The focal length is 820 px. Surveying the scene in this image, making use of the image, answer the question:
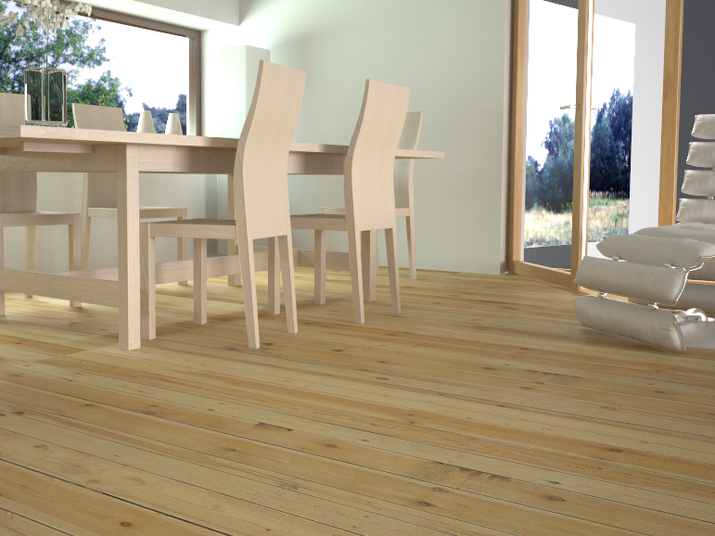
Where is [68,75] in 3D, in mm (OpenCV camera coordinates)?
(-1967, -1307, 5491)

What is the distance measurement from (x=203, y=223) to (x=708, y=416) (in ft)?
5.97

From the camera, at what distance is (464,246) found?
5.43 m

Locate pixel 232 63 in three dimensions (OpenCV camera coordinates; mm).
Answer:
(-896, -1463, 5811)

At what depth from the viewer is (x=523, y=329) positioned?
3379mm

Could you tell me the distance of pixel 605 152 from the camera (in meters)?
29.7

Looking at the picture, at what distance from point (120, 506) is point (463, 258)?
412cm

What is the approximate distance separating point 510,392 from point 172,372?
1030mm

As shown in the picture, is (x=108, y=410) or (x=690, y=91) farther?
(x=690, y=91)

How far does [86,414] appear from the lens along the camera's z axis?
2093 millimetres

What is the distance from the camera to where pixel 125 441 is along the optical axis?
1886 mm

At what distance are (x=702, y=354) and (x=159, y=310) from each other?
2.27 metres

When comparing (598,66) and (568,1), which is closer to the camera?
(568,1)

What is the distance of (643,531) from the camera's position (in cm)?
146

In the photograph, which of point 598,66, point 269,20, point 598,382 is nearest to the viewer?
point 598,382

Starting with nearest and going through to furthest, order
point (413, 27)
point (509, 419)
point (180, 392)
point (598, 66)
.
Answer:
1. point (509, 419)
2. point (180, 392)
3. point (413, 27)
4. point (598, 66)

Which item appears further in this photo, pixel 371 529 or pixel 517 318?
pixel 517 318

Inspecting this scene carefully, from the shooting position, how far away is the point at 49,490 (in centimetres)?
159

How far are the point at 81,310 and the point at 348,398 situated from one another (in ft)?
6.24

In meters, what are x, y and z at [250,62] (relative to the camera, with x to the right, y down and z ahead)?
(-0.76, -1.46, 5.79)

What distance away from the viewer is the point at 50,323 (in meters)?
3.39

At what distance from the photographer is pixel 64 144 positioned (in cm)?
282

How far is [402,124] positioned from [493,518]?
2.42 metres
